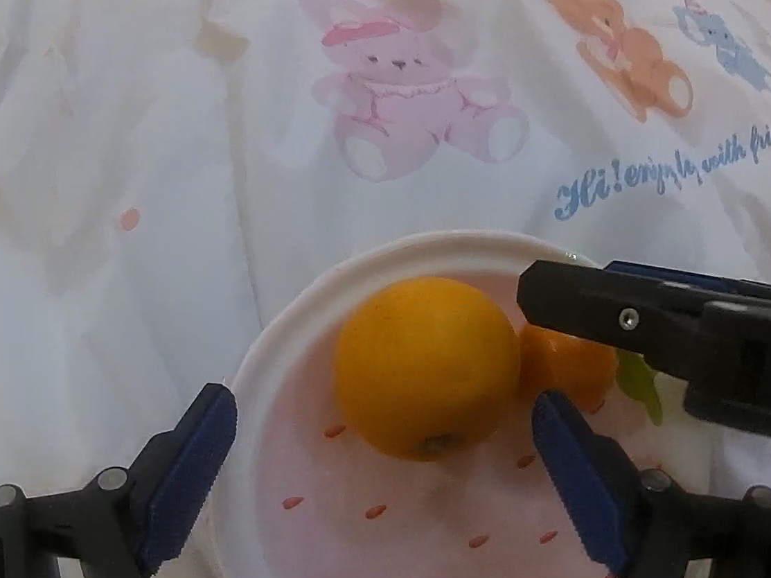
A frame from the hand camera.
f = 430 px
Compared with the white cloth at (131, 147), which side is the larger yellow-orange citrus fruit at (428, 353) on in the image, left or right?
right
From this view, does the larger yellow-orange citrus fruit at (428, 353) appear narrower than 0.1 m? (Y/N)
Y
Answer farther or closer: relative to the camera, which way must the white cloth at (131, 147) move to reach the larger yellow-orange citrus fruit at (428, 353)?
closer
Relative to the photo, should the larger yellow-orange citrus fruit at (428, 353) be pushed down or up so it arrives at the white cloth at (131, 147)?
up
